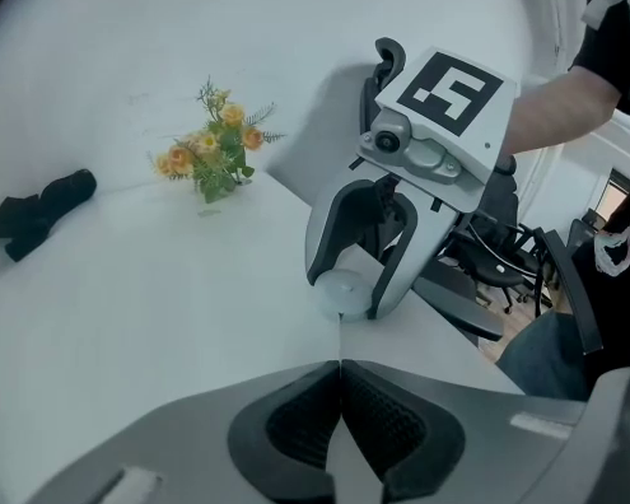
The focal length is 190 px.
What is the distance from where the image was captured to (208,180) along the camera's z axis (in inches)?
11.35

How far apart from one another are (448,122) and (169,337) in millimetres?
224

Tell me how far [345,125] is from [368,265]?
56.2 centimetres

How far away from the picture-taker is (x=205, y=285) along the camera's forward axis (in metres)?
0.156

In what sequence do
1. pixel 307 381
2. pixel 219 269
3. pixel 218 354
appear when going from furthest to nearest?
pixel 219 269 > pixel 218 354 > pixel 307 381

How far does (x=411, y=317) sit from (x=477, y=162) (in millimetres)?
125

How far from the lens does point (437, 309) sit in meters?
0.320

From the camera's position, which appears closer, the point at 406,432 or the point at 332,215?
the point at 406,432

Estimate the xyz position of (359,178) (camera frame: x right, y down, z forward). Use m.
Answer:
(0.035, -0.060, 0.148)

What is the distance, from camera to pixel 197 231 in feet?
0.752

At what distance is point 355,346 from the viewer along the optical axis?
120 millimetres

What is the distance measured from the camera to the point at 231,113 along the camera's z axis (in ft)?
0.884

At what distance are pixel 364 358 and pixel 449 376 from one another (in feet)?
0.213

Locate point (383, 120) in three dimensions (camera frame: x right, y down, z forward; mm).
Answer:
(42, -87, 108)

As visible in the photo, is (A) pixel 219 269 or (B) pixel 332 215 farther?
(A) pixel 219 269

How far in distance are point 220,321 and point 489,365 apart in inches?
8.33

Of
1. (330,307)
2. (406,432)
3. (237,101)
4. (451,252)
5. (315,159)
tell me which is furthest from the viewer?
(451,252)

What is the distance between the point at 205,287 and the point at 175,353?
0.202 ft

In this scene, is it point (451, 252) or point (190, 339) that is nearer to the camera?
point (190, 339)

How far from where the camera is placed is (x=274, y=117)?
46.6cm

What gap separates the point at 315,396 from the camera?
0.075 metres

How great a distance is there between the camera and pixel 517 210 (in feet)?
2.752

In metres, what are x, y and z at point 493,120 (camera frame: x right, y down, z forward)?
(0.098, -0.079, 0.071)
